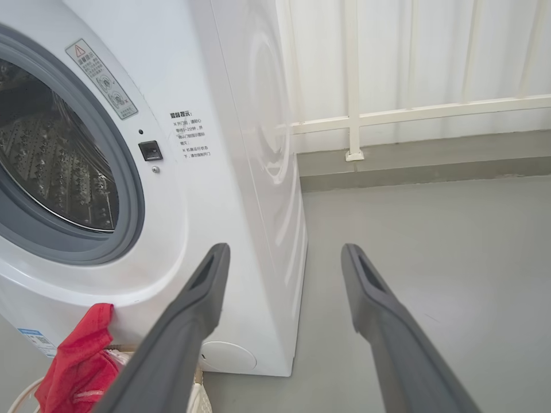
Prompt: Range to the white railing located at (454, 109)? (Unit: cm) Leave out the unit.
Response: 112.5

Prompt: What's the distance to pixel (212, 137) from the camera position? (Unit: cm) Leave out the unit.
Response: 29.4

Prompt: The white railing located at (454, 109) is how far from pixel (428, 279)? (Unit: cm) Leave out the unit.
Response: 77.5

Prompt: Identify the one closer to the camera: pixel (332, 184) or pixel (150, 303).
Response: pixel (150, 303)

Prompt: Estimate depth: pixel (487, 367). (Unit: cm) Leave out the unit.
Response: 49.1

